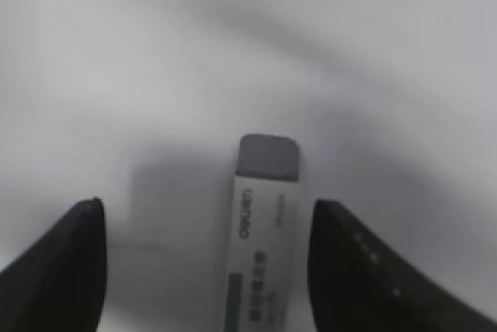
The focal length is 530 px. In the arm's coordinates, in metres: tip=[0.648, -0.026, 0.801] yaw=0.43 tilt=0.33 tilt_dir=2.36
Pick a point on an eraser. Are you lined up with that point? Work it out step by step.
Eraser: at (264, 256)
Going straight down, the gripper lands at: (212, 213)
Error right in the image ≈ 0.014 m
Error up in the image ≈ -0.008 m
Image right, in the arm's axes = (cos(yaw), sin(yaw)) = (cos(0.43), sin(0.43)) = (0.909, 0.417)
Image up, in the arm's axes = (-sin(yaw), cos(yaw)) = (-0.417, 0.909)
Move = error right * image right + error up * image up = 0.014 * (0.909, 0.417) + (-0.008) * (-0.417, 0.909) = (0.016, -0.001) m
Target = tip + move = (0.648, -0.026) + (0.016, -0.001) = (0.664, -0.027) m
Length of the move = sqrt(0.016^2 + (-0.001)^2) = 0.016 m
Lined up (within 0.02 m)? 0.016 < 0.02, so yes
